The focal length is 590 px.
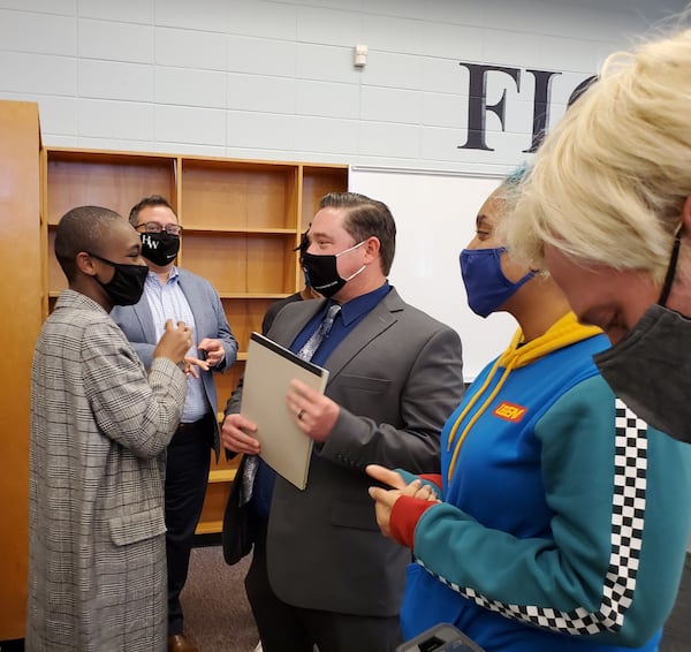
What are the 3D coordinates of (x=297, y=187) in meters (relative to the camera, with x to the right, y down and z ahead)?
(-0.30, -0.88, 3.77)

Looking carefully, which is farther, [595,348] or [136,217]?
[136,217]

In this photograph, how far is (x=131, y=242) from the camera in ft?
6.42

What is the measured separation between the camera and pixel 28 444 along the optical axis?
2.52m

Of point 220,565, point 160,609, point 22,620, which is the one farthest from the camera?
point 220,565

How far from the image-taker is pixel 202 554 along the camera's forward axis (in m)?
3.59

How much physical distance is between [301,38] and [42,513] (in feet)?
10.8

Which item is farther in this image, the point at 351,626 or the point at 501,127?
the point at 501,127

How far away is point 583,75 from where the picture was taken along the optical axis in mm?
4426

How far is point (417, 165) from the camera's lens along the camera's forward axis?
4.20 metres

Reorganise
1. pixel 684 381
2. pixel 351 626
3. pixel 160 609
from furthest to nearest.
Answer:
pixel 160 609 → pixel 351 626 → pixel 684 381

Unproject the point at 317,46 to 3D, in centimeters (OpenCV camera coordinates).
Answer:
(-19, -184, 393)

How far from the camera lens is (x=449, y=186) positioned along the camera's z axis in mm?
4062

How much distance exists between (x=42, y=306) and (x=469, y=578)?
2.46 m

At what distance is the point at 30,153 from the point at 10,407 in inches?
42.2

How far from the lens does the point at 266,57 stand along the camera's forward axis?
3.86 meters

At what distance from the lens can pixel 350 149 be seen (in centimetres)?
409

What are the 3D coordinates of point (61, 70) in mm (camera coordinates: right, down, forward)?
(-1696, -1524, 3551)

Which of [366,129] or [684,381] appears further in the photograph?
[366,129]

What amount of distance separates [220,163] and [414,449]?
8.94 ft

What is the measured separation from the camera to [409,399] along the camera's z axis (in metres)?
1.62

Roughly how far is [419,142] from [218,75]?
143cm

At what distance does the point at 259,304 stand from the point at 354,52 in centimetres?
181
